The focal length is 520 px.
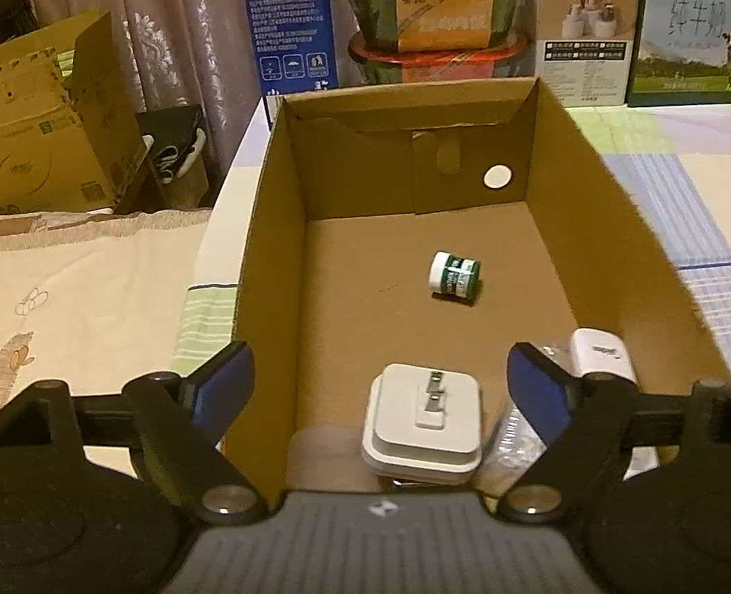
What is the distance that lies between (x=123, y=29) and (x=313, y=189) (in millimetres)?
1439

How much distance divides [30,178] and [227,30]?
30.94 inches

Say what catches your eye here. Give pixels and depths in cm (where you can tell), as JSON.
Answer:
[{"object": "white plug adapter", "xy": [422, 420], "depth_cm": 26.4}, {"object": "open cardboard box", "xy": [269, 216]}, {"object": "white product box", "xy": [585, 27], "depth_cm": 49.5}, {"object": "clear plastic packet", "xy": [510, 439]}, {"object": "small green-and-white jar", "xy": [454, 276], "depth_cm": 37.6}, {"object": "white oblong block", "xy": [603, 354], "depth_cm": 27.6}]

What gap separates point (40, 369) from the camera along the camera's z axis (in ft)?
2.363

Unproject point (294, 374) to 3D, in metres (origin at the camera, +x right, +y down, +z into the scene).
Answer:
(-0.047, 0.053, 0.344)

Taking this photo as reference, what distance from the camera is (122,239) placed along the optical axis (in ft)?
2.997

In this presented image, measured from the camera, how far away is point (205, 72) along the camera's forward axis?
151.9cm

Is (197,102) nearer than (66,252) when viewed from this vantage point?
No

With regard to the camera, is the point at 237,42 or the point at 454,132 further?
the point at 237,42

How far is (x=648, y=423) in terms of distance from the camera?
0.087m

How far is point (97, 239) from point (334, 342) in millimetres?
754

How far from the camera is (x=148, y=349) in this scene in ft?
2.397

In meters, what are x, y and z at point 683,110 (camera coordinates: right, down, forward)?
(0.416, -0.231, 0.555)

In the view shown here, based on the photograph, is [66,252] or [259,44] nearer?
[259,44]

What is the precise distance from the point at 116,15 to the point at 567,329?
166.3 cm

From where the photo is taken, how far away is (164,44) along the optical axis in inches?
57.15

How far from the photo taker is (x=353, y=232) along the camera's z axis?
1.498ft

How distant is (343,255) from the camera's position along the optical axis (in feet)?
1.435
